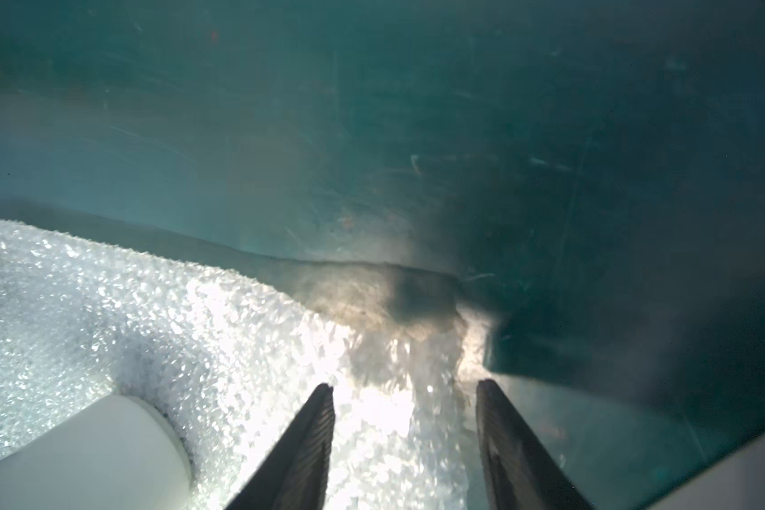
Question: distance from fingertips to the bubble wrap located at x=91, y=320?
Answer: 209 mm

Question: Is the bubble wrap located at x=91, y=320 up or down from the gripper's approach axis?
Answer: down

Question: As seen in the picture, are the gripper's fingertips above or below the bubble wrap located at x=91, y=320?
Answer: below

